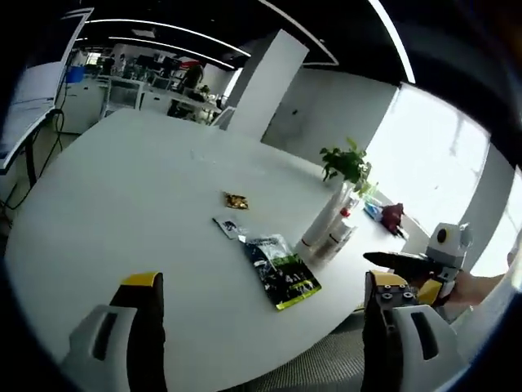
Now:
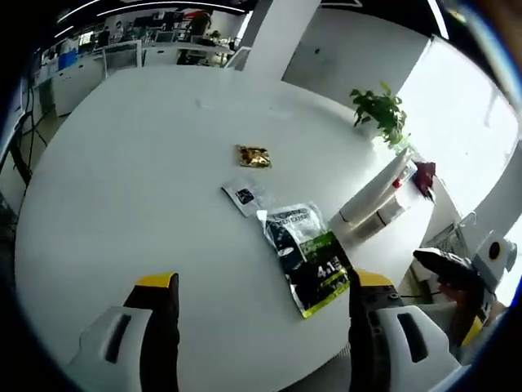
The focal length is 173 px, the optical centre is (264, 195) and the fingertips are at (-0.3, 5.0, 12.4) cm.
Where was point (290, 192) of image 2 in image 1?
[263, 227]
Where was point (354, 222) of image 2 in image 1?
[314, 246]
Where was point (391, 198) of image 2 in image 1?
[340, 222]
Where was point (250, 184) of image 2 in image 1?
[233, 218]
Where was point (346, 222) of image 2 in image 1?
[307, 247]
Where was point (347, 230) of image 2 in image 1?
[310, 254]
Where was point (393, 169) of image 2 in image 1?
[337, 198]
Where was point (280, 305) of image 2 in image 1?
[257, 301]
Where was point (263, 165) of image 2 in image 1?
[242, 207]
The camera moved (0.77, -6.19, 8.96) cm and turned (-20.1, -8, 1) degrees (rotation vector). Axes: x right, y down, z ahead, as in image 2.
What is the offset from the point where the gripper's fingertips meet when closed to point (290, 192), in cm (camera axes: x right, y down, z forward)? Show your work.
In image 1: (263, 227)
Lens distortion: small
With the camera's turn undone = (263, 227) rotated by (20.1, 8, -1) degrees = (288, 165)
Parallax in y = 165 - 192 = -27 px
Pixels from centre = 165 - 195 = -30 px
Depth = (focal length * move down - pixels from centre * move ahead) / parallax = (173 * (-6.19) - (-30) * 8.96) / (-27) = (-1070.87 - (-268.8)) / (-27) = -802.07 / (-27) = 29.7 cm
Right of the camera ≈ 4.6 cm
Down from the camera ≈ -0.6 cm
Offset = (right, down, depth) - fingertips = (4.6, -0.6, 29.7) - (-0.3, 5.0, 12.4) = (4.9, -5.6, 17.3) cm
If I closed now, would that point be between the fingertips? no
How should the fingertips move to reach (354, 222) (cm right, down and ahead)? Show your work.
In image 1: (314, 246)
Lens distortion: significant, but it mostly cancels in the depth
With the camera's turn undone = (314, 246) rotated by (20.1, 8, -1) degrees = (339, 184)
Parallax in y = 184 - 222 = -38 px
Pixels from centre = 184 - 195 = -11 px
Depth = (focal length * move down - pixels from centre * move ahead) / parallax = (173 * (-6.19) - (-11) * 8.96) / (-38) = (-1070.87 - (-98.56)) / (-38) = -972.31 / (-38) = 25.6 cm
Right of the camera ≈ 14.9 cm
Down from the camera ≈ 4.4 cm
Offset = (right, down, depth) - fingertips = (14.9, 4.4, 25.6) - (-0.3, 5.0, 12.4) = (15.2, -0.6, 13.2) cm
If I closed now, would that point be between the fingertips? no
